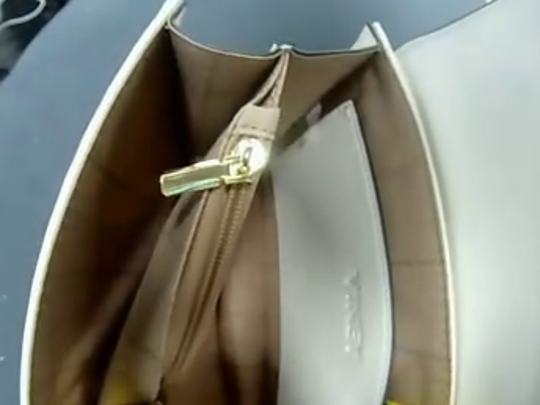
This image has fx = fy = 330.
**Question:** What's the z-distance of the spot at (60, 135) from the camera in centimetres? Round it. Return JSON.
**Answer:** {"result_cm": 20}

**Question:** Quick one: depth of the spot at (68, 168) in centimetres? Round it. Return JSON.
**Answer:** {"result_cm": 20}

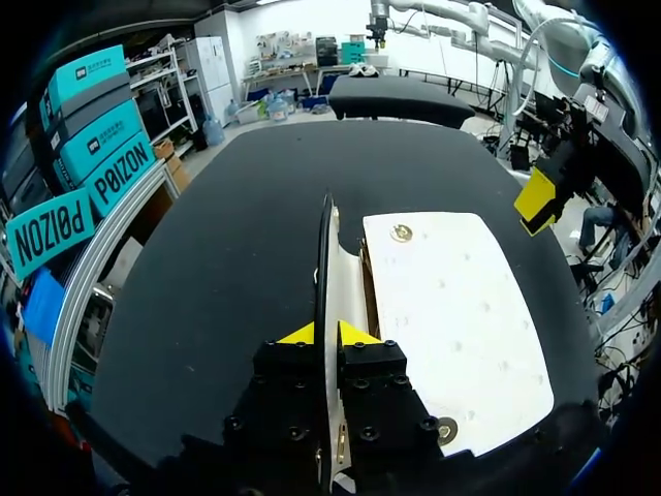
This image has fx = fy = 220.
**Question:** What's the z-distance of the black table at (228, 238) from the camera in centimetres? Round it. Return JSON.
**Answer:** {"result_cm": 27}

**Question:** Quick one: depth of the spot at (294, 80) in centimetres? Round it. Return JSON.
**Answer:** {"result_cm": 340}

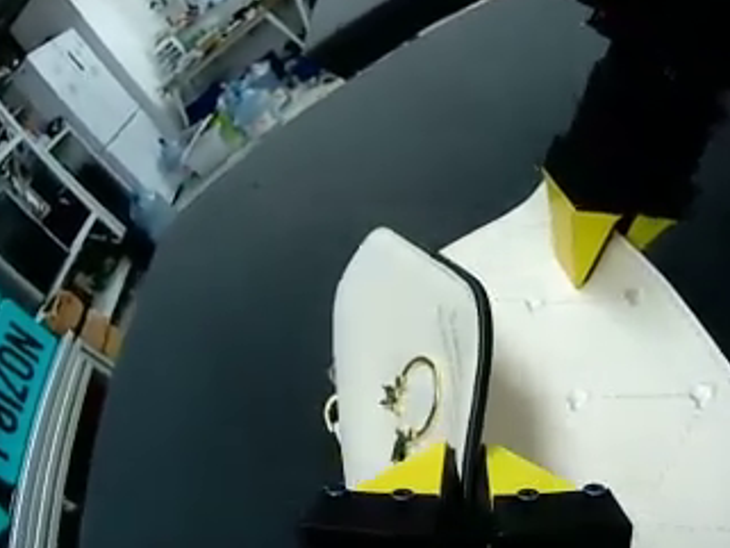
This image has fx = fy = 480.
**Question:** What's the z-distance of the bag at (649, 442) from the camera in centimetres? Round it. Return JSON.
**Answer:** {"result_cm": 11}

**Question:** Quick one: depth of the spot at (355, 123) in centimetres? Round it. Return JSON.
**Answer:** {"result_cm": 50}

